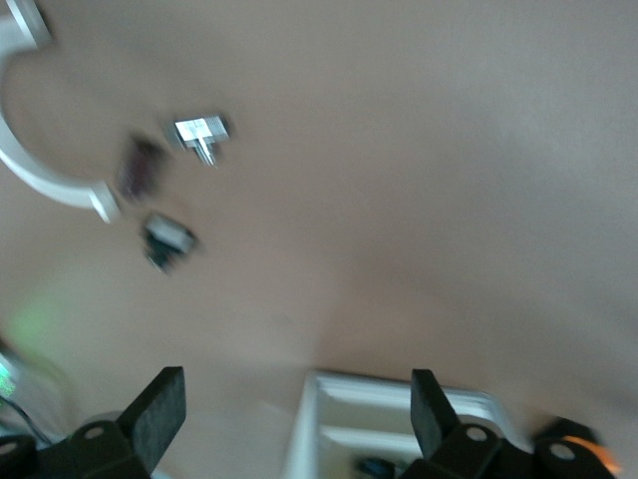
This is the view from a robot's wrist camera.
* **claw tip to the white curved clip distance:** 374 millimeters
